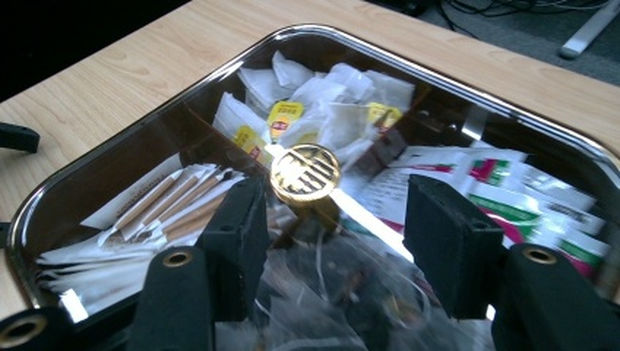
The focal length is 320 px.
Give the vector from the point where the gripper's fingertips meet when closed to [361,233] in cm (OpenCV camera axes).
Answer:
(1.7, 2.0, 4.6)

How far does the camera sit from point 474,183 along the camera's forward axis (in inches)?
7.06

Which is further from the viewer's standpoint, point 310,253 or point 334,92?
point 334,92

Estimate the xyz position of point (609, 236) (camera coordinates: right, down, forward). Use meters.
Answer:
(0.141, 0.028, 0.148)

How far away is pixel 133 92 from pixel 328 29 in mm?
209

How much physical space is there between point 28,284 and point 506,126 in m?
0.27

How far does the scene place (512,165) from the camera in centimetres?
18.2

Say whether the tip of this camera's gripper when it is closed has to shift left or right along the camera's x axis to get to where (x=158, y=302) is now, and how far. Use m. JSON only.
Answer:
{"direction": "left", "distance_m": 0.035}

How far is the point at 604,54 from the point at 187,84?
5.284 feet

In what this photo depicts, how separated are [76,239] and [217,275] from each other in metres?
0.17

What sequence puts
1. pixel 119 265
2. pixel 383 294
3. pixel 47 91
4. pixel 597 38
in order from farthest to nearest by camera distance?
pixel 597 38 > pixel 47 91 > pixel 119 265 > pixel 383 294

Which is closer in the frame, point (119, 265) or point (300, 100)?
point (119, 265)

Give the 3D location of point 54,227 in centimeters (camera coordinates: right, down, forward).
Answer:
(-14.8, 3.0, 18.3)

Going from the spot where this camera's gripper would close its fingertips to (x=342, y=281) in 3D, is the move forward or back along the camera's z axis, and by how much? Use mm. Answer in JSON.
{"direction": "forward", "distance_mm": 32}

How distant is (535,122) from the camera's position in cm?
18.3

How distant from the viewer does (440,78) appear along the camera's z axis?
0.692 ft

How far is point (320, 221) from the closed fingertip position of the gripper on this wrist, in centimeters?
5.5

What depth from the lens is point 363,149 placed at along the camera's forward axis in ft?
0.63

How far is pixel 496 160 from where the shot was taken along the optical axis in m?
0.19

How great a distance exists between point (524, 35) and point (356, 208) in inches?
63.19

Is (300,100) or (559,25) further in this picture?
(559,25)

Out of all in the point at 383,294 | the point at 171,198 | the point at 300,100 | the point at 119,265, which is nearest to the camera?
the point at 383,294

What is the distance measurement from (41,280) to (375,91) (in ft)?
0.74

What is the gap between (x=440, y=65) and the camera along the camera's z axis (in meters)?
0.31

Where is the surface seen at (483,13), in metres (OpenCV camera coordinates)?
(0.812, -0.757, 1.465)

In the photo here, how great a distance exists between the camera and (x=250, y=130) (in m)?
0.22

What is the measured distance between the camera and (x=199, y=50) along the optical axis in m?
0.35
